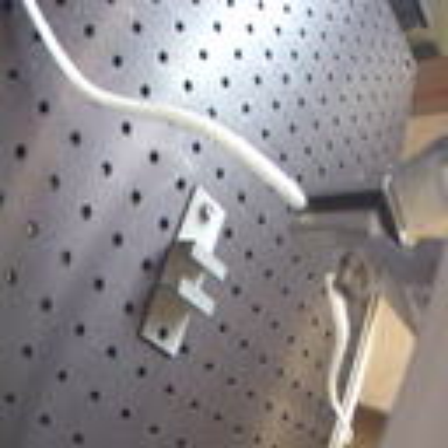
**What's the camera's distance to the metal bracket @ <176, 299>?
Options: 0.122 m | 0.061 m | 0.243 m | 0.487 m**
0.243 m

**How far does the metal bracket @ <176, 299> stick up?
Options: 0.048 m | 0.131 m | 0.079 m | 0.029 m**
0.029 m

